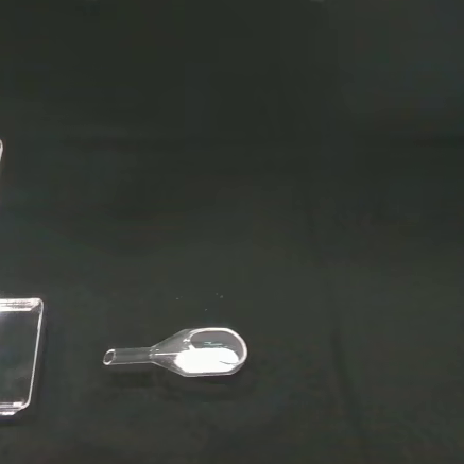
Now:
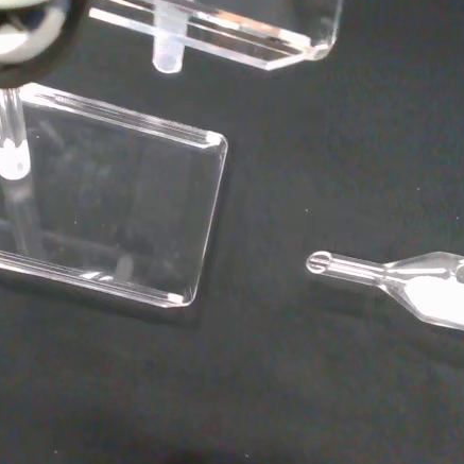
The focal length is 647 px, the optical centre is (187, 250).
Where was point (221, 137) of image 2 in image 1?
[38, 300]
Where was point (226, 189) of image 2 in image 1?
[47, 330]
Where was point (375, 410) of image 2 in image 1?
[163, 442]
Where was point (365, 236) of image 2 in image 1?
[145, 335]
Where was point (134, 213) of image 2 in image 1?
out of view
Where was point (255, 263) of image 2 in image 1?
[72, 370]
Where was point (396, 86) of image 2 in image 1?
[155, 240]
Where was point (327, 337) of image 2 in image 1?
[126, 404]
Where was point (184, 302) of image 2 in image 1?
[23, 404]
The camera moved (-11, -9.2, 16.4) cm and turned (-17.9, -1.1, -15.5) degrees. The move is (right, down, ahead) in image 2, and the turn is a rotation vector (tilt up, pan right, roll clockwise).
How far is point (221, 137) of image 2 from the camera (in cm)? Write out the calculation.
Match in image 1: (38, 300)
Lens distortion: small
Corrected for the turn = (38, 300) rotated by (17.9, 1.1, 15.5) degrees = (66, 56)
Shift in x = 66 − 221 = -155 px
Pixels from centre = 66 − 187 = -121 px
Depth = (focal length × move right − pixels from centre × move ahead) / shift = (647 × (-11) − (-121) × 16.4) / (-155) = (-7117 − (-1984.4)) / (-155) = -5132.6 / (-155) = 33.1 cm
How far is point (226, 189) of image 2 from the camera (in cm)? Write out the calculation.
Match in image 1: (47, 330)
Lens distortion: small
Corrected for the turn = (47, 330) rotated by (17.9, 1.1, 15.5) degrees = (68, 89)
Shift in x = 68 − 226 = -158 px
Pixels from centre = 68 − 187 = -119 px
Depth = (focal length × move right − pixels from centre × move ahead) / shift = (647 × (-11) − (-119) × 16.4) / (-158) = (-7117 − (-1951.6)) / (-158) = -5165.4 / (-158) = 32.7 cm
